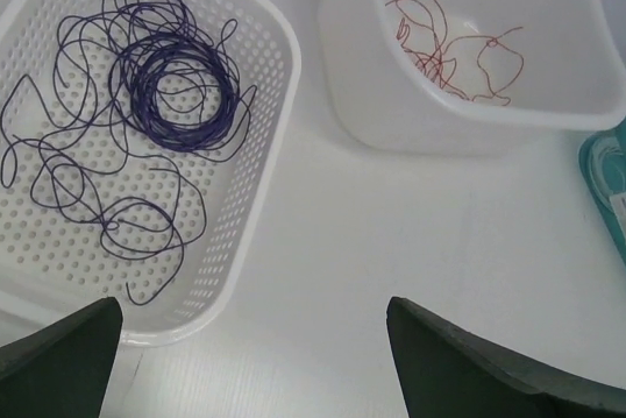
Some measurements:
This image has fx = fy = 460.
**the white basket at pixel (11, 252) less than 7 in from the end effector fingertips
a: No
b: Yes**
a: No

